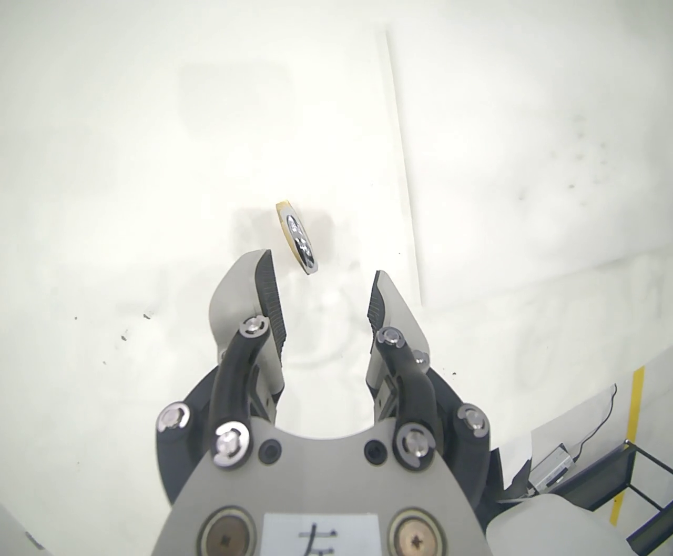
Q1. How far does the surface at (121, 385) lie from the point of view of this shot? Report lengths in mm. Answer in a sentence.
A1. The camera sees the surface at (121, 385) at a depth of 184 millimetres.

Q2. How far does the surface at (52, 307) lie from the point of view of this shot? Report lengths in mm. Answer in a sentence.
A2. The camera sees the surface at (52, 307) at a depth of 162 millimetres.

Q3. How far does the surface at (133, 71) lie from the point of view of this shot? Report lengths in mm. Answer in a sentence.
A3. The camera sees the surface at (133, 71) at a depth of 139 millimetres.

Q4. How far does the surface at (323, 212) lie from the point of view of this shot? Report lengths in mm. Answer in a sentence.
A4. The camera sees the surface at (323, 212) at a depth of 176 millimetres.

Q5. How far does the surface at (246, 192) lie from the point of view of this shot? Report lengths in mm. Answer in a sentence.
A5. The camera sees the surface at (246, 192) at a depth of 165 millimetres.

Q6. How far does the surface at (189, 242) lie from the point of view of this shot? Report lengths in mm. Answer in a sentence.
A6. The camera sees the surface at (189, 242) at a depth of 167 millimetres.

